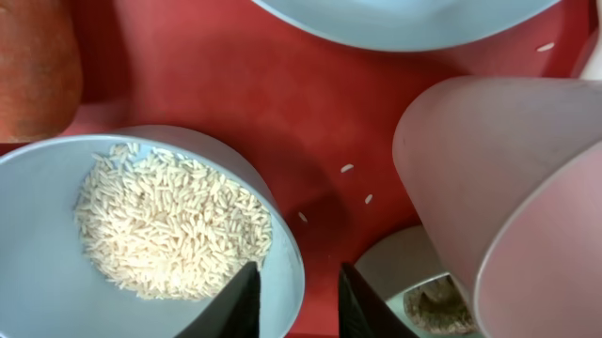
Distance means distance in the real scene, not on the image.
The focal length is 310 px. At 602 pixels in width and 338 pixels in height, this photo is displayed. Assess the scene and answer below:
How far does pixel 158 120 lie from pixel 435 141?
0.111 meters

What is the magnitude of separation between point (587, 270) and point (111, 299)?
193 mm

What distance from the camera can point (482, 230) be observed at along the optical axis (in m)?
0.066

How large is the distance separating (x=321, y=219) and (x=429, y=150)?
0.075 m

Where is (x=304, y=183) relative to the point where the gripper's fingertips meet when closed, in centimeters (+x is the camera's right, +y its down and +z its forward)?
(0.2, -2.7, 5.4)

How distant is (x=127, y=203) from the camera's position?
0.134 m

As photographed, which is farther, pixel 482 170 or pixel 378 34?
pixel 378 34

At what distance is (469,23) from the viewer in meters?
0.109

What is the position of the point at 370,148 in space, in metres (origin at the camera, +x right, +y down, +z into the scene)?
(0.032, -0.010, 0.144)

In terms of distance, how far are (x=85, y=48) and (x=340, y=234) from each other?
141 millimetres

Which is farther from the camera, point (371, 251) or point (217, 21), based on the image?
point (371, 251)

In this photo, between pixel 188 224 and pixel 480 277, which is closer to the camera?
pixel 480 277

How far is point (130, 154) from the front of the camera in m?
0.130

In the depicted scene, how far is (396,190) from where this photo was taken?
0.155m

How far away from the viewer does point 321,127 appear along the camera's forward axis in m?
0.137

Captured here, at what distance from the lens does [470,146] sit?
0.080 metres

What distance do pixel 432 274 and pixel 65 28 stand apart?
0.508 feet

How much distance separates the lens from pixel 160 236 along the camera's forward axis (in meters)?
0.133

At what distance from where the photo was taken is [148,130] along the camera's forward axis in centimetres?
11.4

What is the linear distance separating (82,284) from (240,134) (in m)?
0.103

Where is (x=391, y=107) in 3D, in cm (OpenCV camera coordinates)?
(4.0, -2.8, 13.6)

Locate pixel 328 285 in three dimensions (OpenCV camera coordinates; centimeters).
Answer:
(1.6, 6.9, 18.0)

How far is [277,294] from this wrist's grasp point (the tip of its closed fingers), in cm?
4.8

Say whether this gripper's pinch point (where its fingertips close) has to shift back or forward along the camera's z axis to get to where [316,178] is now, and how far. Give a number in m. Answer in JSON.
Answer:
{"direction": "forward", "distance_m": 0.053}

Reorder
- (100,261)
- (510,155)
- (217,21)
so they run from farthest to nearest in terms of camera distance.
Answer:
(100,261), (217,21), (510,155)

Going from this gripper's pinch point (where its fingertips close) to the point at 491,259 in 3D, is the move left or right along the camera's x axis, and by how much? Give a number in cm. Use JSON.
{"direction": "right", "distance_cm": 4.1}

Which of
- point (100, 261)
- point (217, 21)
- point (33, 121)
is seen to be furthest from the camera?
point (100, 261)
